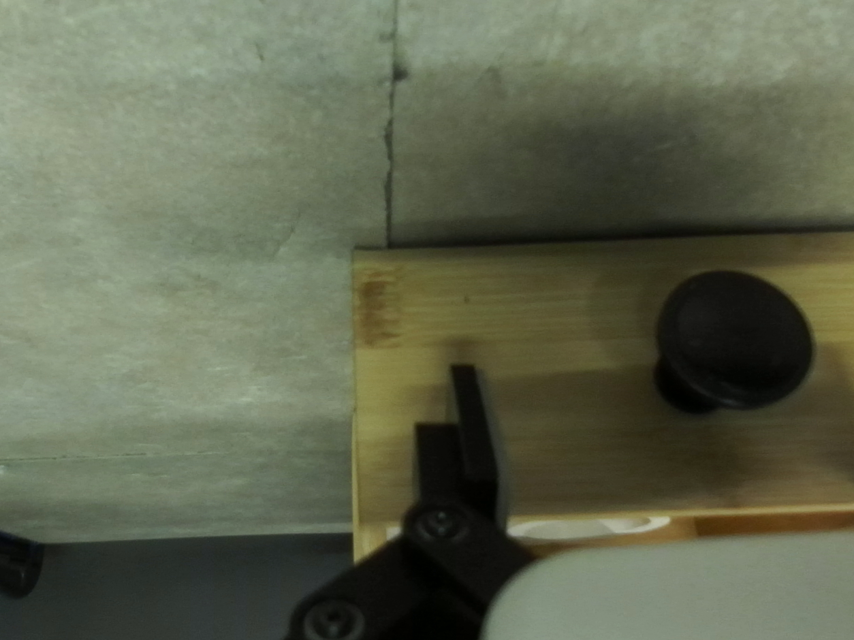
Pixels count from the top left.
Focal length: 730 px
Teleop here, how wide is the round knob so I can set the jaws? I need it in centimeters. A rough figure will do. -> Approx. 3 centimetres
